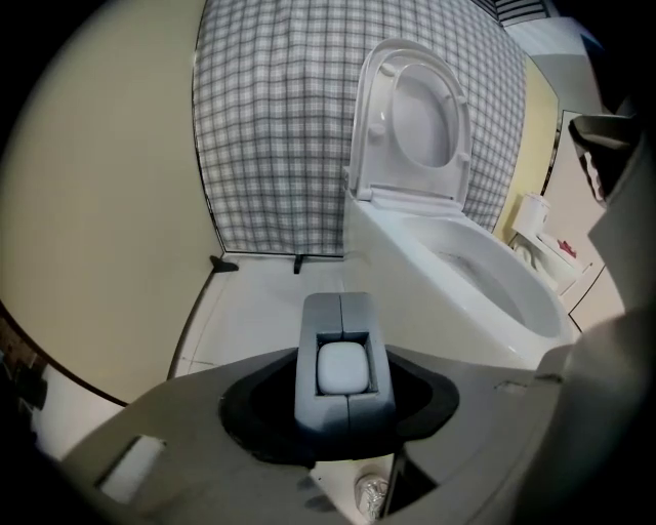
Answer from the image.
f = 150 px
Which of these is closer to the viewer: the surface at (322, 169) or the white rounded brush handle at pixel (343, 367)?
the white rounded brush handle at pixel (343, 367)
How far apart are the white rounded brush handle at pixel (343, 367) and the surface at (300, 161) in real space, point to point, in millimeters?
about 689 mm
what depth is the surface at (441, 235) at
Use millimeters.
about 368 mm
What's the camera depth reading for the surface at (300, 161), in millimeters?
about 556 mm
